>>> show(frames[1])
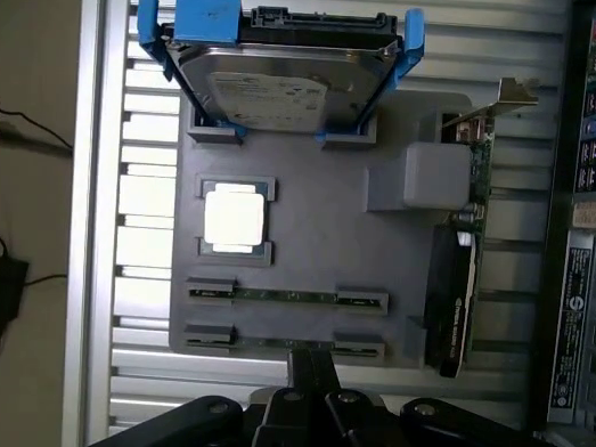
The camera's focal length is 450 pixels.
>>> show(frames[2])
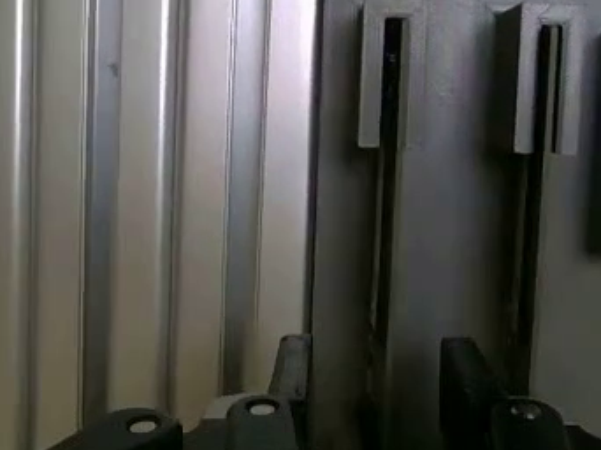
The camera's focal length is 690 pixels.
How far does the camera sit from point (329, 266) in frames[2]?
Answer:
189 mm, roughly.
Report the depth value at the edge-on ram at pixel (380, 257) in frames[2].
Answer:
About 184 mm from the camera.
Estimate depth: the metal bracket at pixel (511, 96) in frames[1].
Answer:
I'd estimate 220 mm.
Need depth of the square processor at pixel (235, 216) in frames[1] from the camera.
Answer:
Looks like 320 mm.
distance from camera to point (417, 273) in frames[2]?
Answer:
Around 185 mm.
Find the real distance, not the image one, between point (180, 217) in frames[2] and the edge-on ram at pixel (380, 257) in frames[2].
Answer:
Close to 56 mm.
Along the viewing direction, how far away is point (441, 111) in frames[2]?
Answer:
178 mm, roughly.
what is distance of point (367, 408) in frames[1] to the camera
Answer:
Its depth is about 105 mm.
